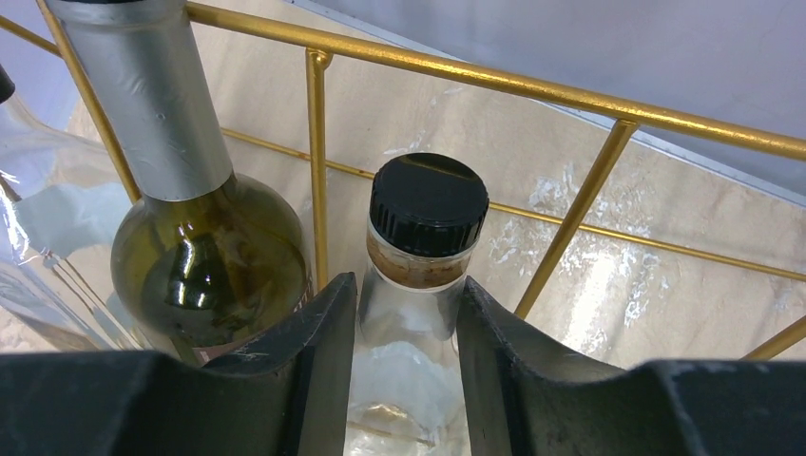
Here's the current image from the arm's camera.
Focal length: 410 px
* **farther item, the wine bottle at pixel (x=211, y=277) vs the black cap at pixel (x=429, y=203):** The wine bottle.
* **the rack camera depth:** 11 cm.
